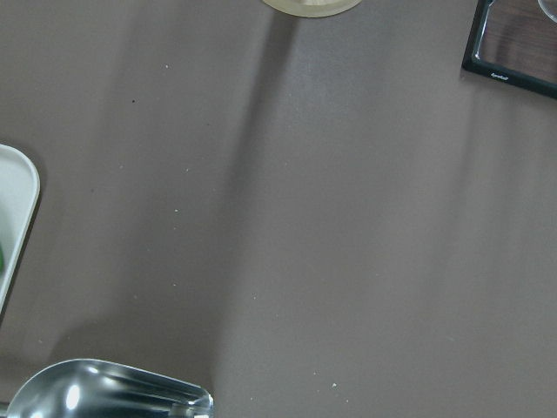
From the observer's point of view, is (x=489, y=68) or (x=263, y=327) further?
(x=489, y=68)

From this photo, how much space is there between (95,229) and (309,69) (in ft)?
0.78

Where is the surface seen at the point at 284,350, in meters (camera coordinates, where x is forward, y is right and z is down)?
(0.347, 0.004, 0.123)

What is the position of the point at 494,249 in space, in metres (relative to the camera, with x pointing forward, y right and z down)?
(0.363, 0.194, 0.038)

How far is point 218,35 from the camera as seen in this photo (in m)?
0.37

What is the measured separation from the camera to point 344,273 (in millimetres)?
355

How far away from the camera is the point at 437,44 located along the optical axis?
37.9cm

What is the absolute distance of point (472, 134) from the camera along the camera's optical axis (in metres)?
0.37

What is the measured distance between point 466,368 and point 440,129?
0.706 feet

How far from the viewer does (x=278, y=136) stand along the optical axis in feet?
1.19

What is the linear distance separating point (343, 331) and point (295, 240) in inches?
3.50

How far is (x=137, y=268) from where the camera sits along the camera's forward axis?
347mm

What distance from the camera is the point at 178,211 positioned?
0.35 metres

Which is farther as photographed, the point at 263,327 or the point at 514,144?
the point at 514,144

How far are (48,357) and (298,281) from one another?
220 millimetres

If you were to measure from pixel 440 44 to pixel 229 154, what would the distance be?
0.737ft

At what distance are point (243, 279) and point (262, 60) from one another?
19.9 centimetres

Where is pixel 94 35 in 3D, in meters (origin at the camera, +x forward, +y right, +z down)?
(0.364, -0.168, -0.156)

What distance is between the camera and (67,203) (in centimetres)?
35.0

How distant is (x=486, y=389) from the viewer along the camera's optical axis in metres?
0.35
